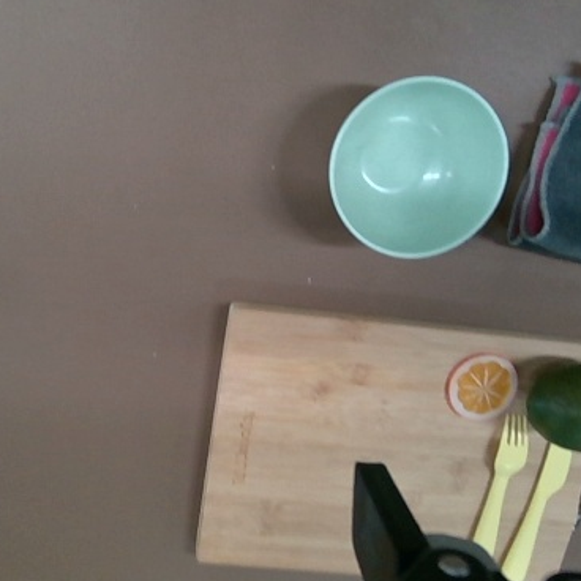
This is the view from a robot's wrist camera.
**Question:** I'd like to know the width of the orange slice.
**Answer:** 6 cm or so.

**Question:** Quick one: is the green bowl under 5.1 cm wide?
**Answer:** Nope

